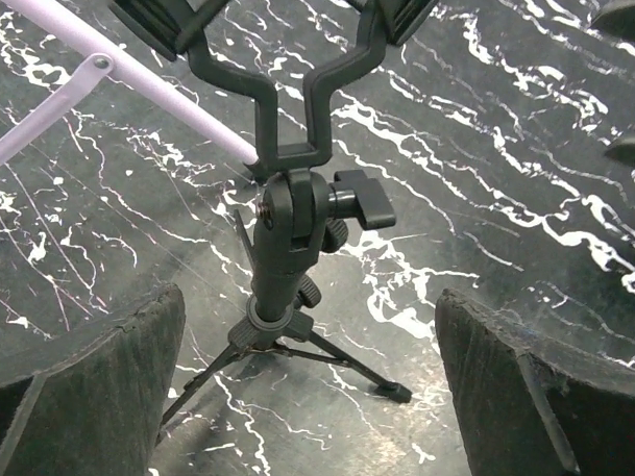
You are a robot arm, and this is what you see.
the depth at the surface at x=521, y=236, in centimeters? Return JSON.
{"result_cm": 36.4}
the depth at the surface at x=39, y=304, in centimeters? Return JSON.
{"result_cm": 28.5}
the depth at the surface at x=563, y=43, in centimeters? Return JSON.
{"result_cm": 47.1}
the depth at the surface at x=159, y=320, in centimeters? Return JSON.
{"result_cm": 12.3}
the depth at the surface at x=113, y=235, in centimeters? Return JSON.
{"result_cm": 31.1}
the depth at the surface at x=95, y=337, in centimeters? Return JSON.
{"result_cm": 9.5}
